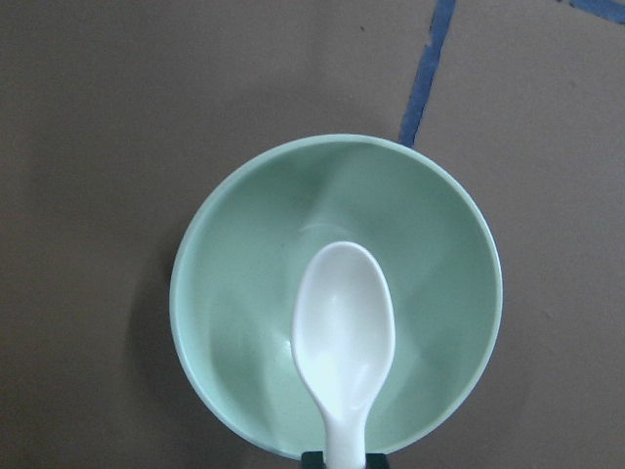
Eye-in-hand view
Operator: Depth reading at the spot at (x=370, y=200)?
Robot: About 21.0 centimetres
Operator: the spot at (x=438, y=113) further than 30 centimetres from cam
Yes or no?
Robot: No
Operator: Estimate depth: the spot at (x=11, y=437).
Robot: About 22.8 centimetres
